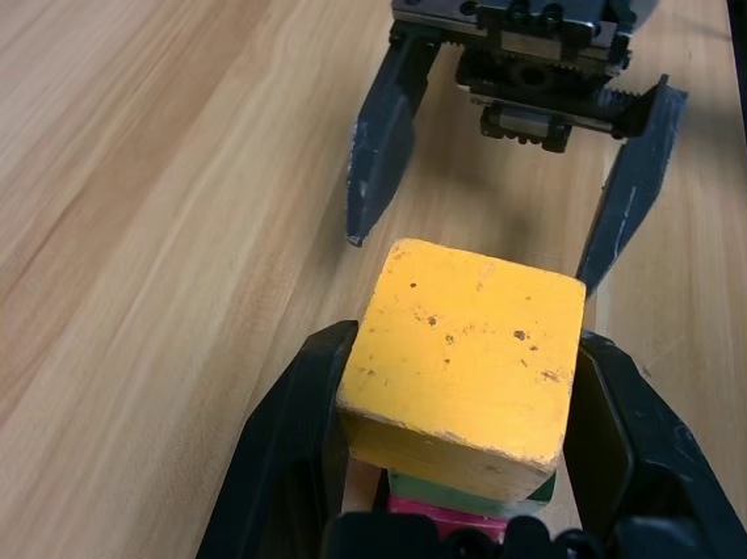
> Estimate the distance from the camera to the yellow block.
3.6 in
> Does the width of the yellow block exceed 0.75 in?
yes
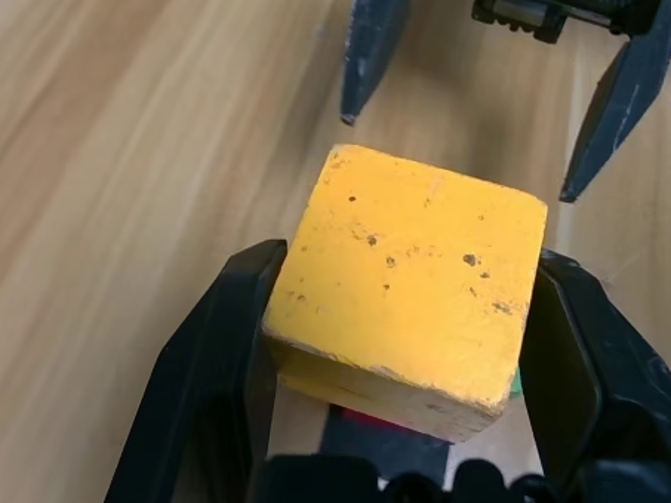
> Estimate the distance from the camera to the yellow block.
3.6 in
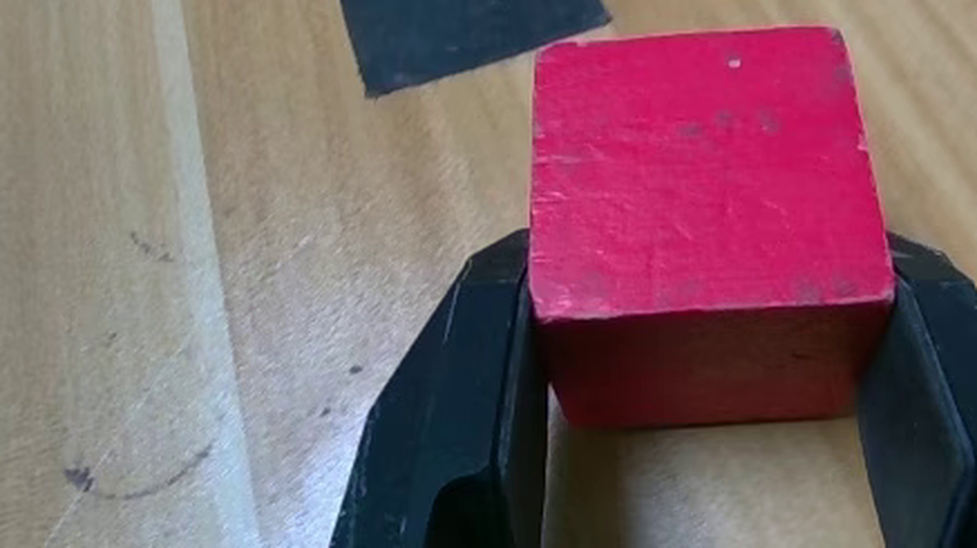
> Estimate the distance from the camera to the red block.
3.8 in
